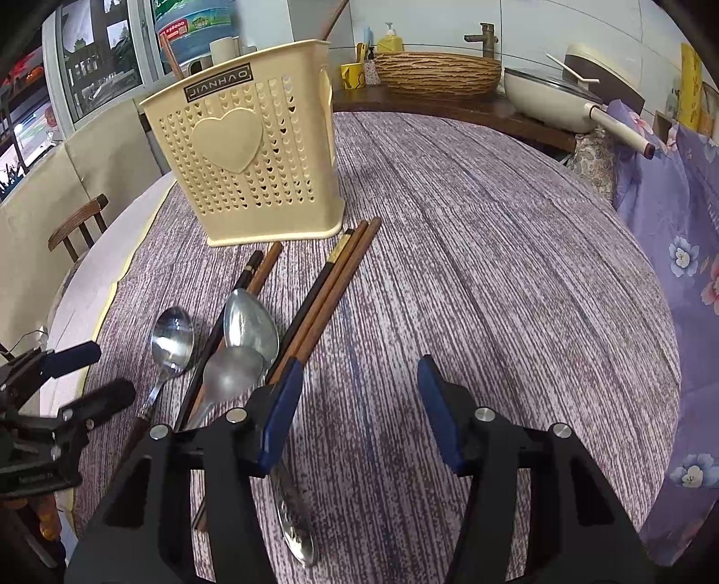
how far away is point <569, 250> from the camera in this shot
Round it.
Roughly 19 centimeters.
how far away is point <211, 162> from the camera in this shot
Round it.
Roughly 17 centimeters.
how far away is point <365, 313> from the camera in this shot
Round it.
Roughly 17 centimeters.
